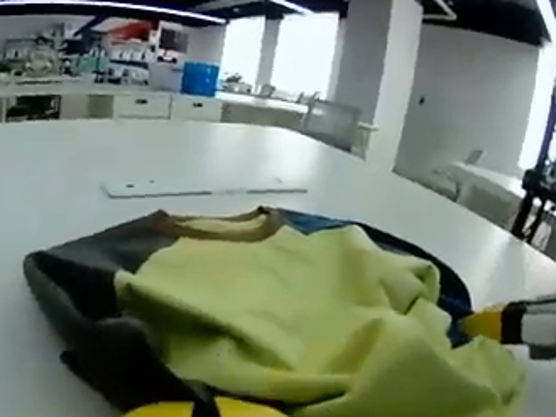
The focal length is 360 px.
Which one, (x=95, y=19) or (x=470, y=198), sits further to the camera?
(x=95, y=19)

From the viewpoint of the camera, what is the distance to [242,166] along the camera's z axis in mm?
618

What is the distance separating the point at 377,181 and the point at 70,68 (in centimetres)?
535.9

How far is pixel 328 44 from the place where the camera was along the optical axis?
5074 mm

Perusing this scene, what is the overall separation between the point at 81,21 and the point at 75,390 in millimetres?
6613

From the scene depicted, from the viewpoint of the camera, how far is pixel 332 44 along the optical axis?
502.7 centimetres

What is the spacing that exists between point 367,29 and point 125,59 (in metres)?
3.599

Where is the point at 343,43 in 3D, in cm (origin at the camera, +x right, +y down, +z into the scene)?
(95.2, -217.4, 432.7)

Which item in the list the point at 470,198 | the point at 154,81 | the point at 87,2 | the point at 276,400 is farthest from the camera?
the point at 87,2

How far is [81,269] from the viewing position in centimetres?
17.4

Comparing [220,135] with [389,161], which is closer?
[220,135]

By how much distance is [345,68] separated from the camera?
172.33 inches

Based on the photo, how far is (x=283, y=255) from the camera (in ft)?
0.995

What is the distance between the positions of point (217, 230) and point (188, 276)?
0.296 feet

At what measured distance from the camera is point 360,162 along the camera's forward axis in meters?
0.926

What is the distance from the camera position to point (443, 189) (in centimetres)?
296.7

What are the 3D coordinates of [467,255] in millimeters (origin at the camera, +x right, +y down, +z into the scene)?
(275, 57, 459)

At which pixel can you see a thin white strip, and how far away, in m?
(205,186), 0.468 m
